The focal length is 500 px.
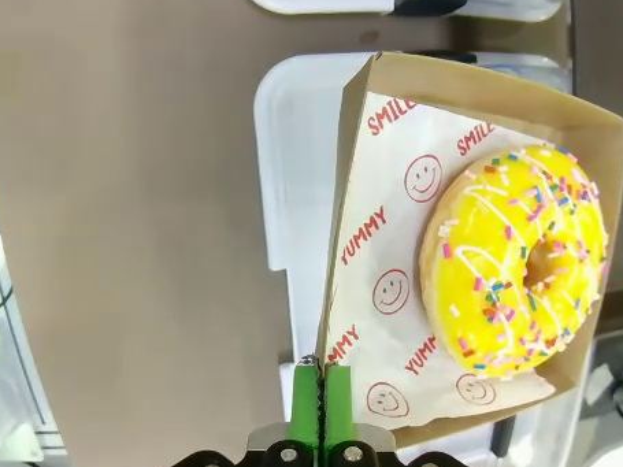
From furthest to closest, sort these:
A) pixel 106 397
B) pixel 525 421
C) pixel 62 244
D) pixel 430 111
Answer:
pixel 106 397 > pixel 62 244 > pixel 525 421 > pixel 430 111

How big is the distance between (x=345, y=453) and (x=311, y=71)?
0.341 meters

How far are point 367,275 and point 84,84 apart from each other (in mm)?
338

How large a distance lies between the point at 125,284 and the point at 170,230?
0.068 m

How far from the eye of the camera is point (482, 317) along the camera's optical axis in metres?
0.157

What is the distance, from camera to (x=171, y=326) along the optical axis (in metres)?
0.456

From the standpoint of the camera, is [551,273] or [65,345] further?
[65,345]

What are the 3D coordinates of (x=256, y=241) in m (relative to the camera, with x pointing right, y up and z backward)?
(-0.049, -0.007, -0.446)

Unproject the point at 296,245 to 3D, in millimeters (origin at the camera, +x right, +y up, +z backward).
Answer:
(-13, -11, -446)

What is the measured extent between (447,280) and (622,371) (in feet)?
4.760

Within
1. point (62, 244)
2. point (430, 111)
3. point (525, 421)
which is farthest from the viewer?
point (62, 244)

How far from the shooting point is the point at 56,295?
42.9cm

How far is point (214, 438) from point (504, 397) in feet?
1.296

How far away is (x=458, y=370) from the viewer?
0.588 feet

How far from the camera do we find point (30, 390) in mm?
599

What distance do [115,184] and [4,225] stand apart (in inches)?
4.72

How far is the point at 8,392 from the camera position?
58.4cm

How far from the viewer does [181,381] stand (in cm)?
47.3

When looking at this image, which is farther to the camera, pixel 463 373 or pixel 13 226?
pixel 13 226

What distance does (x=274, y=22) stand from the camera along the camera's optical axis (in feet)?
1.299

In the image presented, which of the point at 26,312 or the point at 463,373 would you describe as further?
the point at 26,312

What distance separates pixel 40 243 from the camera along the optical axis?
413mm

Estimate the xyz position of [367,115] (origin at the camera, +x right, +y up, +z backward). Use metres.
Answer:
(0.018, 0.037, -0.154)
